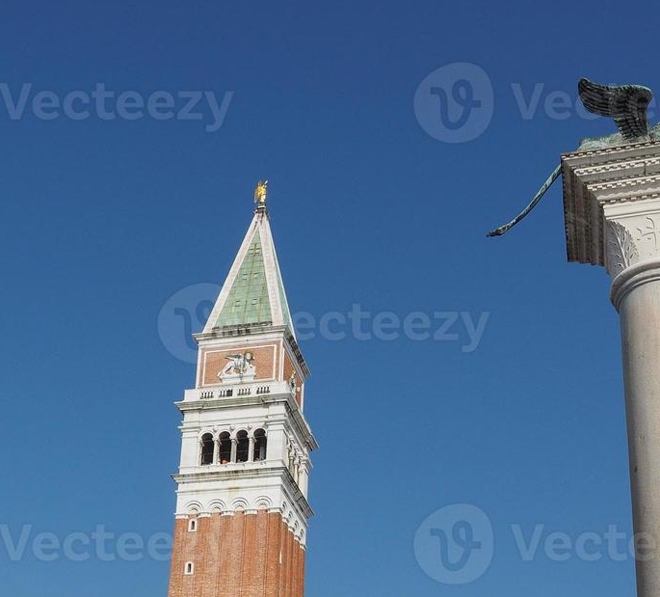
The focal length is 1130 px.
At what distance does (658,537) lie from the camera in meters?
10.4

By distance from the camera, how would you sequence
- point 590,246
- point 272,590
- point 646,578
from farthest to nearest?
1. point 272,590
2. point 590,246
3. point 646,578

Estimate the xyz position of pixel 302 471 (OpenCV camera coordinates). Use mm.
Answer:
(-1944, 11995, 77886)

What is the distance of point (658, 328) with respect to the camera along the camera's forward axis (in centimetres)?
1140

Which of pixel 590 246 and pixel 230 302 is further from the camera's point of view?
pixel 230 302

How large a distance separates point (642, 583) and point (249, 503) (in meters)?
61.8

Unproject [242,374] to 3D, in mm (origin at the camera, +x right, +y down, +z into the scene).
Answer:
(-5872, 5112, 75363)

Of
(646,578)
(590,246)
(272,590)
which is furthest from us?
(272,590)

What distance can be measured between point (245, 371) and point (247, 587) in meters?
14.5

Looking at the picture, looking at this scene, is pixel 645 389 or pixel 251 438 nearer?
pixel 645 389

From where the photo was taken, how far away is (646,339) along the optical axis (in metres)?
11.4

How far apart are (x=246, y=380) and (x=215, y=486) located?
7541 millimetres

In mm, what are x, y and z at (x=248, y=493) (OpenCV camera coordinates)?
(-5200, 12357, 71060)

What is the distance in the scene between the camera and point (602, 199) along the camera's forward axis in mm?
12440

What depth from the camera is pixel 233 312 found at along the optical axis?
78575 mm

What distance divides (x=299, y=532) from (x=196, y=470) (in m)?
9.73

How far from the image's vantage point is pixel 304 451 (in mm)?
79505

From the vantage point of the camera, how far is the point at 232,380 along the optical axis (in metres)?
75.4

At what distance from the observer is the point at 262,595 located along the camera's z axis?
225 ft

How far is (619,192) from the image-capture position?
40.6ft

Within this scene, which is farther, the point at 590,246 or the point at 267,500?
the point at 267,500

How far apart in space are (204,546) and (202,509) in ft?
7.82

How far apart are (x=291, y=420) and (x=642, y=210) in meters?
62.9
